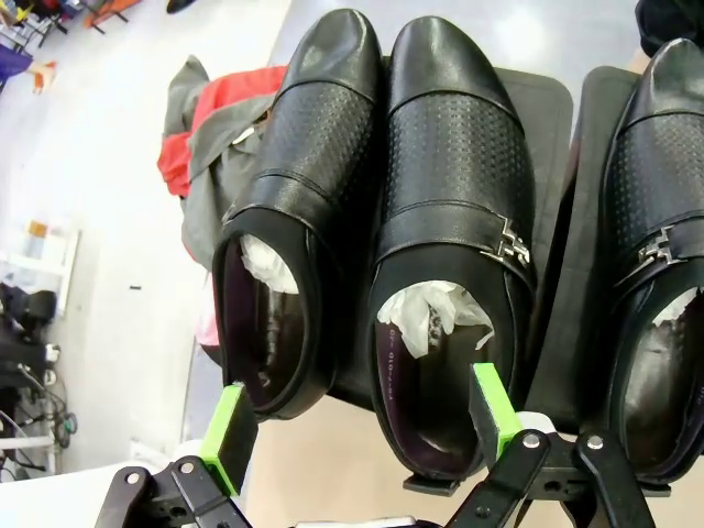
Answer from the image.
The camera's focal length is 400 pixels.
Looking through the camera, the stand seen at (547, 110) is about 0.221 meters away.
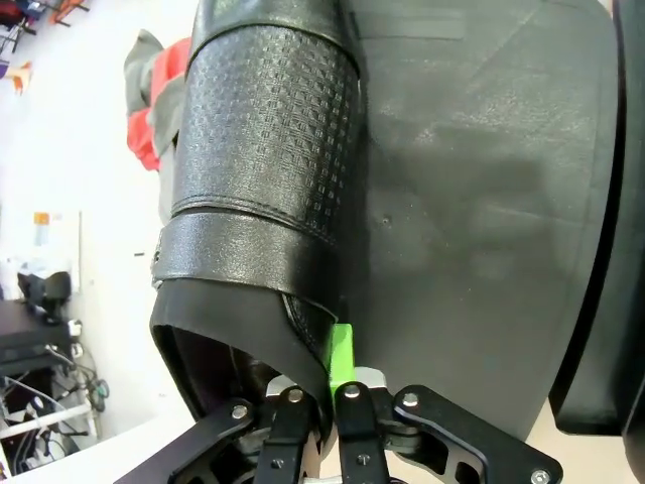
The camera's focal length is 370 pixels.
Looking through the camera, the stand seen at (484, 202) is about 0.158 meters away.
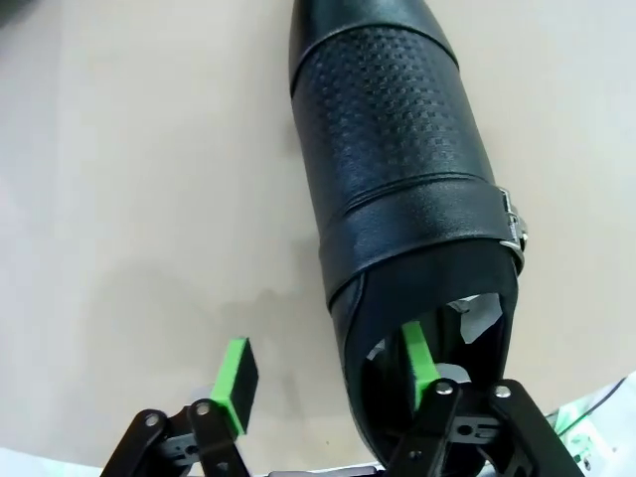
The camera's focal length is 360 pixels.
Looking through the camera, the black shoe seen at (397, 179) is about 0.114 meters away.
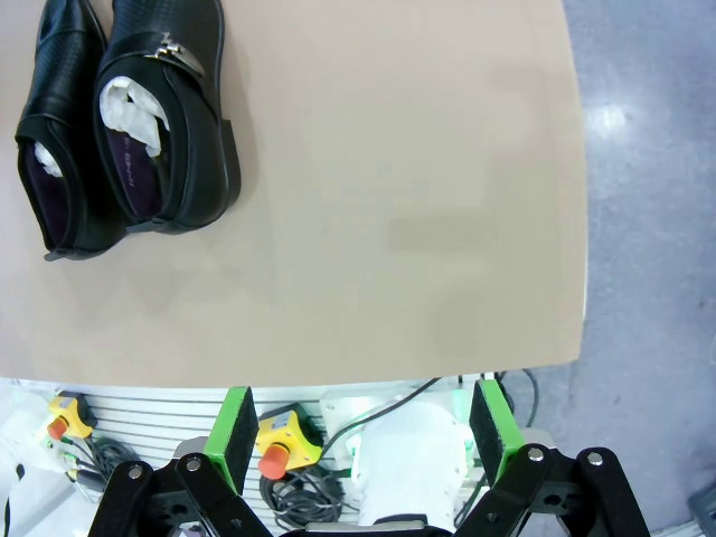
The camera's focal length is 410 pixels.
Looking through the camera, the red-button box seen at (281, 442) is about 0.527 meters away.
